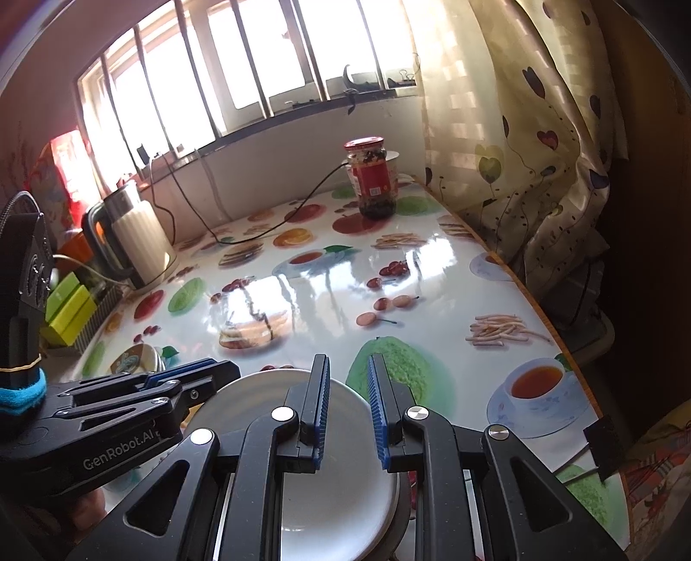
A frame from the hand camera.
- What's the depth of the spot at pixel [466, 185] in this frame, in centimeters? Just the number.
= 45.7
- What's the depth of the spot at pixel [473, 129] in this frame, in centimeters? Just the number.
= 37.3
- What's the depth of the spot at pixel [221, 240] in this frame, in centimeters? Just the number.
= 56.5
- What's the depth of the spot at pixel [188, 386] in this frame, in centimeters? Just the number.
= 11.3
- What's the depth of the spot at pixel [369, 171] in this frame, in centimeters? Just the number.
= 38.8
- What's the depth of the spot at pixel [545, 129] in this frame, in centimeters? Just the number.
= 35.0
